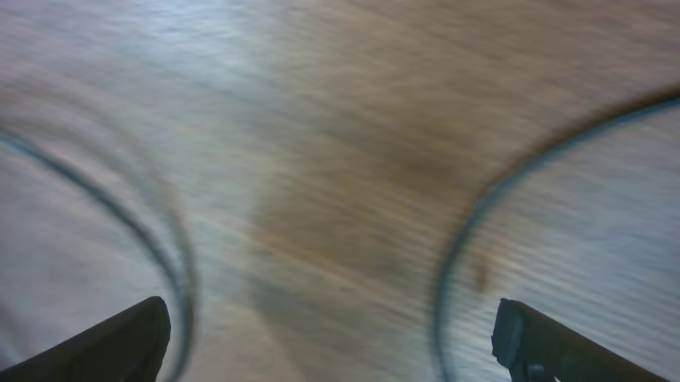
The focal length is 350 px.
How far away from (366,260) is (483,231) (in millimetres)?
37

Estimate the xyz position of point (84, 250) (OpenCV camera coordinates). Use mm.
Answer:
(-96, 23, 130)

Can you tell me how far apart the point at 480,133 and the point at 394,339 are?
0.238 ft

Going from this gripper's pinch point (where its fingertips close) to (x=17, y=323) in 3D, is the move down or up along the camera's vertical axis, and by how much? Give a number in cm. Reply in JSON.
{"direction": "down", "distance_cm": 2.3}

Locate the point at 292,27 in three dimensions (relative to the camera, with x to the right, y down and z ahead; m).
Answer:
(-0.012, -0.045, 0.094)

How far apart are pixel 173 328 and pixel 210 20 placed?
0.366ft

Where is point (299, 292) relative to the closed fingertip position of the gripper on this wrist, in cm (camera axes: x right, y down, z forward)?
(-1.3, 0.0, 2.3)

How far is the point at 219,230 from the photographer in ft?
0.38

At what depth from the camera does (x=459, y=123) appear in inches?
3.68

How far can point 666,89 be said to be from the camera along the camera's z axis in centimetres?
8.3

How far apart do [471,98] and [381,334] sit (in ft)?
0.27

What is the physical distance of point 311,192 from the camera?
10.7cm

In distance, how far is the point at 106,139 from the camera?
11.4cm

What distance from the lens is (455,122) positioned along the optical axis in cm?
9.4

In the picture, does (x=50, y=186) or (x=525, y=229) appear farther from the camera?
(x=50, y=186)

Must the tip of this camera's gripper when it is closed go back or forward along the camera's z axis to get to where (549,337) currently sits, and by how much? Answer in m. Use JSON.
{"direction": "back", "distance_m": 0.022}

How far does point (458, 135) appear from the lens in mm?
94

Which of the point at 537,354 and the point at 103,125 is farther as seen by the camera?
the point at 103,125

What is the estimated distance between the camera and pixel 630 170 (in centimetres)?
8.9

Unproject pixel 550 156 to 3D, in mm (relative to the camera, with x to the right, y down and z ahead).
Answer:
(57, -9, 92)

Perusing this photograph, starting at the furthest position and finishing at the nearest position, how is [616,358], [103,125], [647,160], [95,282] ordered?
[95,282] → [103,125] → [647,160] → [616,358]

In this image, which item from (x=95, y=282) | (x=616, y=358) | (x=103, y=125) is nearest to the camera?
(x=616, y=358)

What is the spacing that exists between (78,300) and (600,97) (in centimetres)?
19.1

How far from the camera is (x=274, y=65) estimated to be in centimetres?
9.8

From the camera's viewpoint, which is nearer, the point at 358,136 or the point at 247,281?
the point at 358,136

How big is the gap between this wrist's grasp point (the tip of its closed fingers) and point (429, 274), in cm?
3.3

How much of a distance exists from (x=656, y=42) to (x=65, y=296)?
0.686 ft
